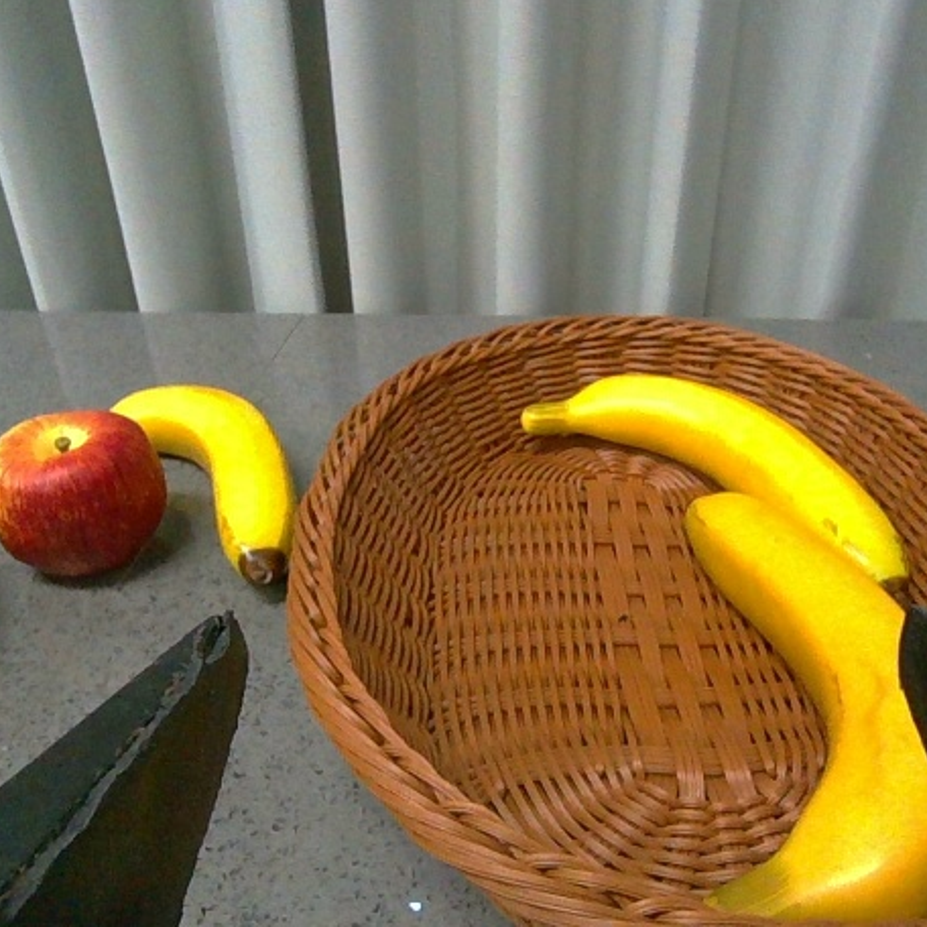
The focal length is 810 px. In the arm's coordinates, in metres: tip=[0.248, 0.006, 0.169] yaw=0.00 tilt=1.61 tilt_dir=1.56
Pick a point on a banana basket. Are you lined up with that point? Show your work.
Banana basket: at (525, 663)
Where the gripper would land if lowered straight down: below the picture
Gap right in the picture ≈ 0.003 m
Gap up in the picture ≈ 0.146 m
Picture right, in the arm's axes = (cos(yaw), sin(yaw)) = (cos(0.00), sin(0.00)) = (1.000, 0.000)
Picture up, in the arm's axes = (-sin(yaw), cos(yaw)) = (0.000, 1.000)
Move = gap right × picture right + gap up × picture up = 0.003 × (1.000, 0.000) + 0.146 × (0.000, 1.000) = (0.003, 0.146) m
Target = tip + move = (0.248, 0.006) + (0.003, 0.146) = (0.251, 0.152) m
Length of the move = √(0.003² + 0.146²) = 0.146 m
Lined up (within 0.02 m)? 0.146 ≥ 0.02, so no
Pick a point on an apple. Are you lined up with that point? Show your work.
Apple: at (72, 480)
Where the gripper would land if lowered straight down: below the picture
Gap right in the picture ≈ -0.178 m
Gap up in the picture ≈ 0.206 m
Picture right, in the arm's axes = (cos(yaw), sin(yaw)) = (cos(0.00), sin(0.00)) = (1.000, 0.000)
Picture up, in the arm's axes = (-sin(yaw), cos(yaw)) = (0.000, 1.000)
Move = gap right × picture right + gap up × picture up = -0.178 × (1.000, 0.000) + 0.206 × (0.000, 1.000) = (-0.178, 0.206) m
Target = tip + move = (0.248, 0.006) + (-0.178, 0.206) = (0.070, 0.212) m
Length of the move = √((-0.178)² + 0.206²) = 0.272 m
Lined up (within 0.02 m)? 0.272 ≥ 0.02, so no
